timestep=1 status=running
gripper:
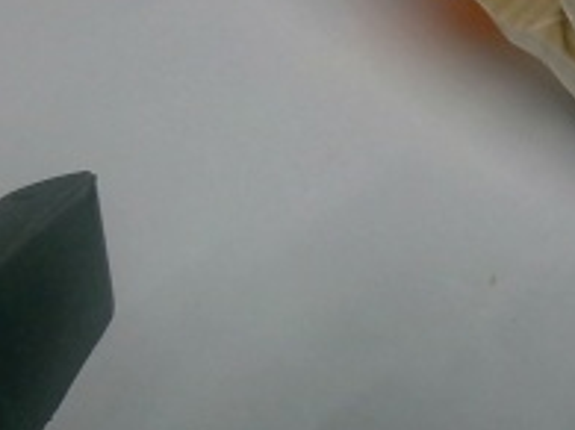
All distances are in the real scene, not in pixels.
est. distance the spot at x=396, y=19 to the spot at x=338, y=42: 0.9 in.
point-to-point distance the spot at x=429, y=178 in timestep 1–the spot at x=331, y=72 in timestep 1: 2.0 in.
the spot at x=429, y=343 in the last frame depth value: 5.6 in.
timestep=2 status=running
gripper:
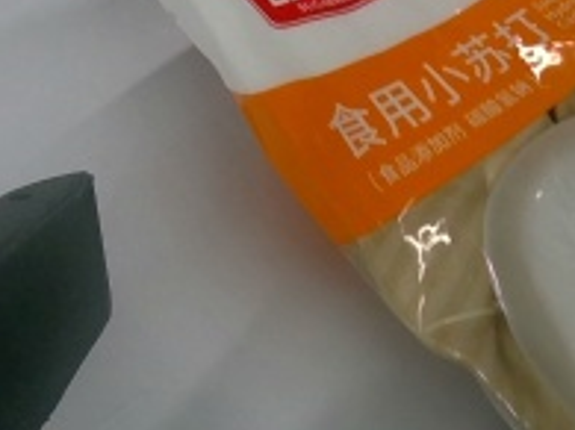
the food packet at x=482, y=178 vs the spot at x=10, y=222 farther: The food packet at x=482, y=178.
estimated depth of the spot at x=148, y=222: 5.9 in.
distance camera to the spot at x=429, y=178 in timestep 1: 6.7 in.
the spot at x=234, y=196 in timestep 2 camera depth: 6.1 in.
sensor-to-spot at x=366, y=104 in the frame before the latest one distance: 7.5 in.
